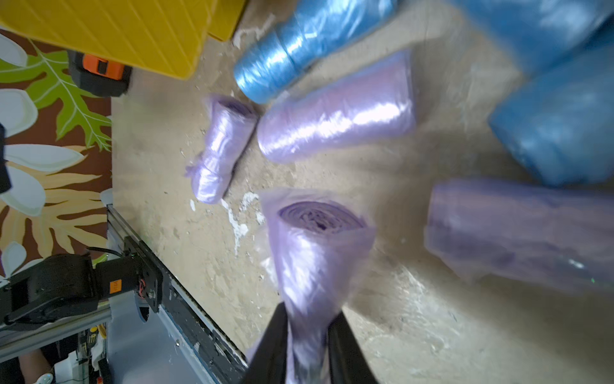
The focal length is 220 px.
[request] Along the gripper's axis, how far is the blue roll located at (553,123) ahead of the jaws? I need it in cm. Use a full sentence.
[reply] Counting only the direction the gripper points, the blue roll located at (553,123) is ahead of the jaw tips by 0.9 centimeters.
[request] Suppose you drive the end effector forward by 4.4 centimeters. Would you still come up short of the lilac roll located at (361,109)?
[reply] yep
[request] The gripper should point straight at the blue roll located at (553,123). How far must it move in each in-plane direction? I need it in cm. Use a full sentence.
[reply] Centering the claw on the blue roll located at (553,123) means moving it 7.9 centimeters to the right and 7.5 centimeters up.
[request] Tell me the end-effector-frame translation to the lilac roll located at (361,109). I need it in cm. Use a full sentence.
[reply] Using the gripper's own axes, the move from the fingertips to the lilac roll located at (361,109) is 2.8 centimeters to the right, 7.3 centimeters up and 5.6 centimeters forward.
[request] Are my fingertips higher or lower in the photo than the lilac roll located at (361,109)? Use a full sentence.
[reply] In the photo, the fingertips appear lower than the lilac roll located at (361,109).
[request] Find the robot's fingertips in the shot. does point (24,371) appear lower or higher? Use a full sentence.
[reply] Point (24,371) is lower in the shot.
